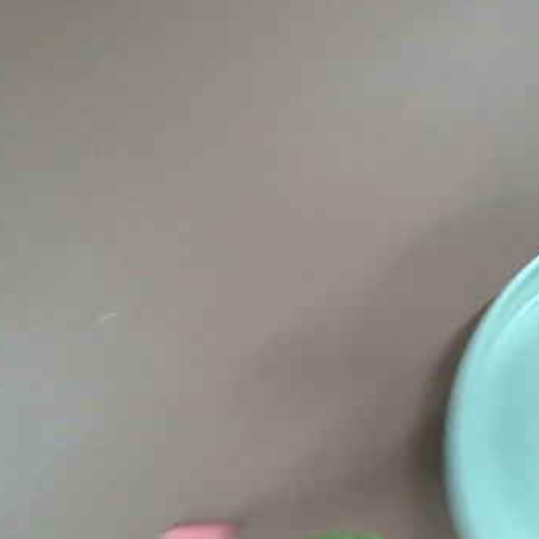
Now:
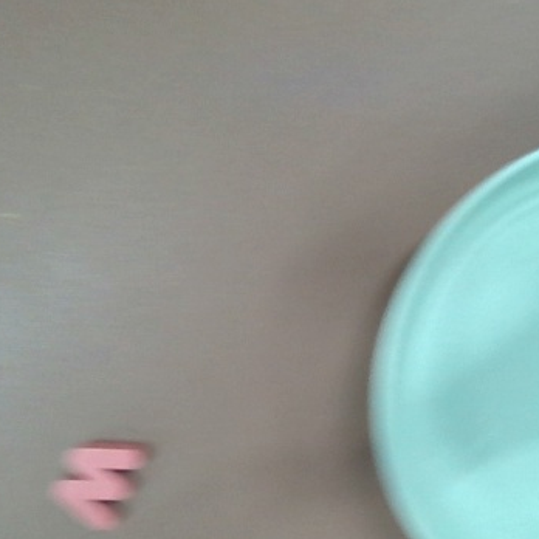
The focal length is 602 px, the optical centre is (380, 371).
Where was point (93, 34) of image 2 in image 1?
[185, 165]
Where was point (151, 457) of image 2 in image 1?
[236, 532]
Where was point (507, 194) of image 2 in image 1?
out of view
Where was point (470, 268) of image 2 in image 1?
[512, 340]
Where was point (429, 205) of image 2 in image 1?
[472, 289]
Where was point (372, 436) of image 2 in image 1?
[437, 498]
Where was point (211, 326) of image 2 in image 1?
[289, 406]
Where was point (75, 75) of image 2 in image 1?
[169, 198]
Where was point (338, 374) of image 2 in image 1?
[403, 442]
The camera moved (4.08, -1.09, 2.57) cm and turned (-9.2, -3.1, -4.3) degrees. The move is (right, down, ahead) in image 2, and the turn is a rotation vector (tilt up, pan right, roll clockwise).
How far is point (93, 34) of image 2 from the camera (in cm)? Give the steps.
In image 1: (185, 165)
Lens distortion: small
Without the rotation = (185, 165) rotated by (9.2, 3.1, 4.3) degrees = (228, 40)
Shift in x = 228 - 93 = 135 px
Pixels from centre = 228 - 380 = -152 px
Depth = (focal length * move right - pixels from centre * move ahead) / shift = (602 * 4.08 - (-152) * 2.57) / 135 = (2456.16 - (-390.64)) / 135 = 2846.8 / 135 = 21.1 cm
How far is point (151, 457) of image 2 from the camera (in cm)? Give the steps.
In image 1: (236, 532)
Lens distortion: small
Without the rotation = (236, 532) rotated by (9.2, 3.1, 4.3) degrees = (266, 421)
Shift in x = 266 - 151 = 115 px
Pixels from centre = 266 - 380 = -114 px
Depth = (focal length * move right - pixels from centre * move ahead) / shift = (602 * 4.08 - (-114) * 2.57) / 115 = (2456.16 - (-292.98)) / 115 = 2749.14 / 115 = 23.9 cm
